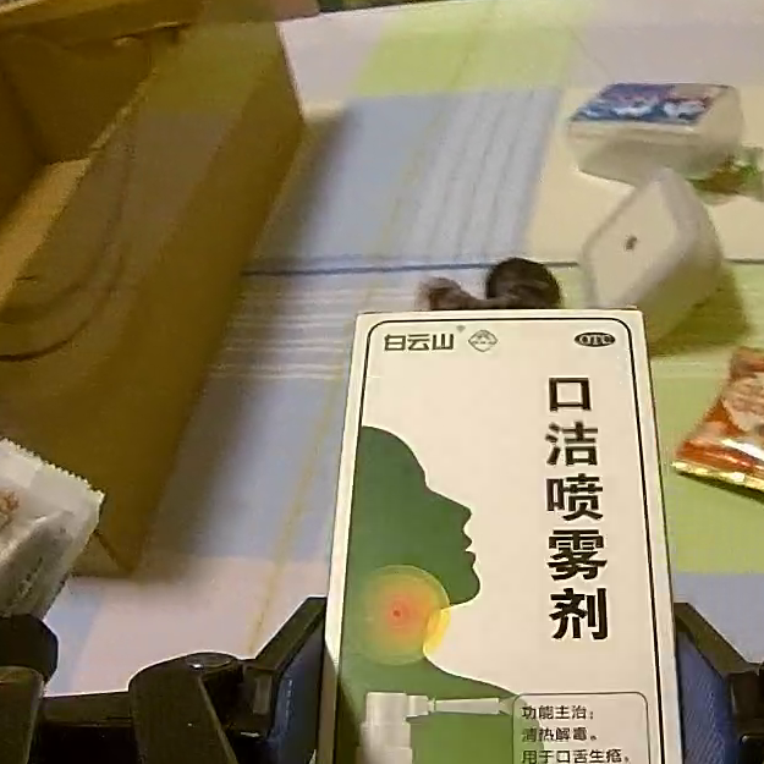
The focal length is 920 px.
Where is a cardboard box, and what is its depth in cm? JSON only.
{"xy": [75, 248], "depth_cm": 30.4}
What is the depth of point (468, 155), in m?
0.520
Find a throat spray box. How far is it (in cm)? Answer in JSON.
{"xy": [503, 729], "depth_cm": 12.0}
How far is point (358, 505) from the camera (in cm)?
13.9
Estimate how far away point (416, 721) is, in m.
0.121
